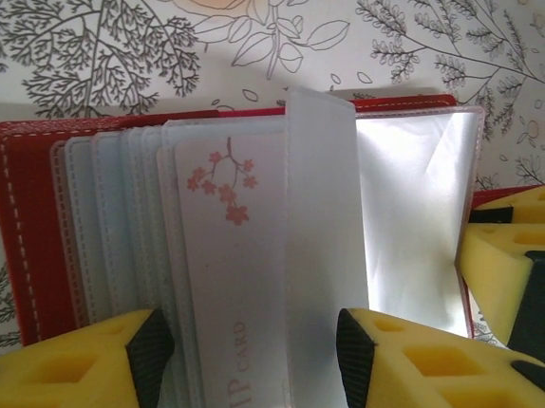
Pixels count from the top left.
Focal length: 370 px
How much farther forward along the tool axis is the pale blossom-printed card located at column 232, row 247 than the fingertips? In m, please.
0.012 metres.
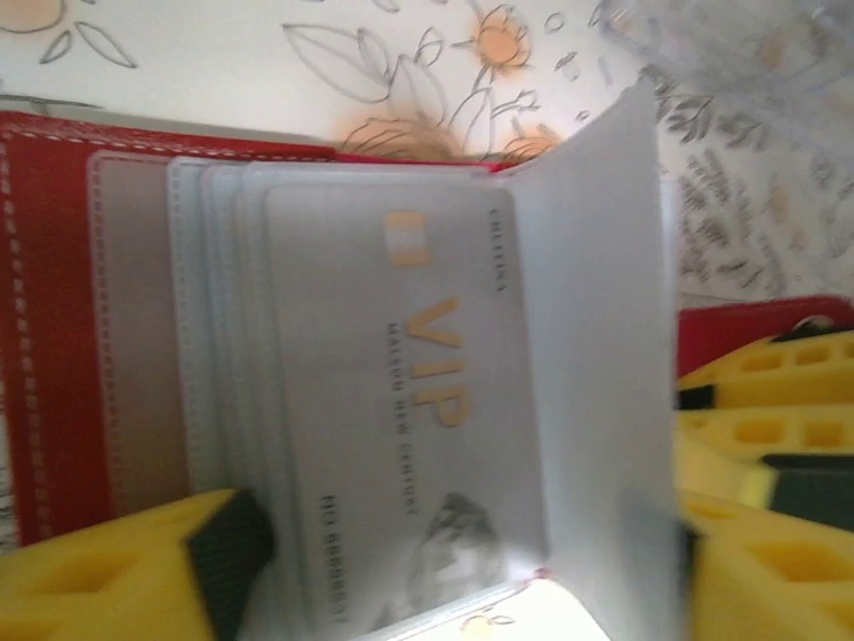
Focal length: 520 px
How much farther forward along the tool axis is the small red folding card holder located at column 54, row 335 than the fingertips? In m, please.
0.008 metres.
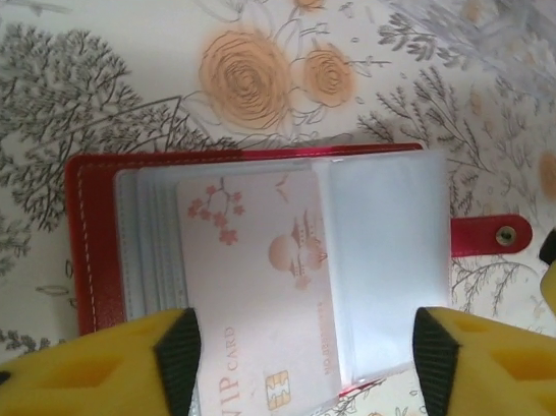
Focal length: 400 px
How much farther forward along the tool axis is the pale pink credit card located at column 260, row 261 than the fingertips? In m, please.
0.043 metres.
